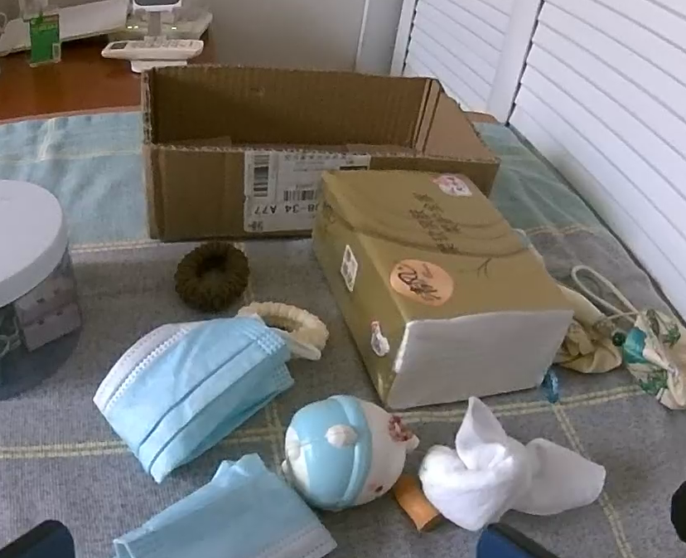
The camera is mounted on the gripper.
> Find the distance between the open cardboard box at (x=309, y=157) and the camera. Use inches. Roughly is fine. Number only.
14
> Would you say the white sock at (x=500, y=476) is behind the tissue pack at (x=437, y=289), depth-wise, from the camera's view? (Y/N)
N.
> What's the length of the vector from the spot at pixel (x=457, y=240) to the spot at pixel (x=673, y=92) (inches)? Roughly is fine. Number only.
11
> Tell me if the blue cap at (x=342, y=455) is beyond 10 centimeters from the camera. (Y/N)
Y.
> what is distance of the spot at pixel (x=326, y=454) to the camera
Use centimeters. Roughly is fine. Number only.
23
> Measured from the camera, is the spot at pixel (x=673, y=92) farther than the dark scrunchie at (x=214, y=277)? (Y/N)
Y.
